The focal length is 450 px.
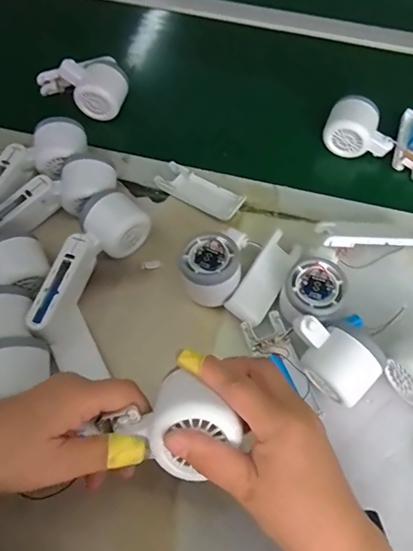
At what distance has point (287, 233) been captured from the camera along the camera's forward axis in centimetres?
49.3

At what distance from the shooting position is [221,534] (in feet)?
1.239

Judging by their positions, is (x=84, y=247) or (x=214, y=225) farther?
(x=214, y=225)

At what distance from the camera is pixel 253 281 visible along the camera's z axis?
45.2cm

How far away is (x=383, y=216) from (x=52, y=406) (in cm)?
39.9

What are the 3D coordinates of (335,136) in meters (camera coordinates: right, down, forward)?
(0.156, -0.168, 0.532)

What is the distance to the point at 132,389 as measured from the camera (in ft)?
1.052

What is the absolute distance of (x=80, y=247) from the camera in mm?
442

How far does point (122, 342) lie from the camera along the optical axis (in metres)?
0.483

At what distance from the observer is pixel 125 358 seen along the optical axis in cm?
48.6

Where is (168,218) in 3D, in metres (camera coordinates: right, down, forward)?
(-0.043, -0.066, 0.510)

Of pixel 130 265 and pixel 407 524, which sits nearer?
pixel 407 524

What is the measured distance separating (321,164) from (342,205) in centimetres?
8.2

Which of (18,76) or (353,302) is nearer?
(353,302)

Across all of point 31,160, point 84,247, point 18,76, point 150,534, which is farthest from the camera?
point 18,76

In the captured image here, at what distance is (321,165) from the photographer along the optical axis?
572 millimetres

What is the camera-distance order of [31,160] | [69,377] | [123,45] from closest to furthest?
[69,377]
[31,160]
[123,45]

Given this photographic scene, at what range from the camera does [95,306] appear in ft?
1.548

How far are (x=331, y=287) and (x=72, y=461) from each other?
0.262m

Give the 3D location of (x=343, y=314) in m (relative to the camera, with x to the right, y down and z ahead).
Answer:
(0.136, 0.038, 0.450)

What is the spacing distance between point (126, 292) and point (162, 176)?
146 millimetres

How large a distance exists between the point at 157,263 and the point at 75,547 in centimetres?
25.8
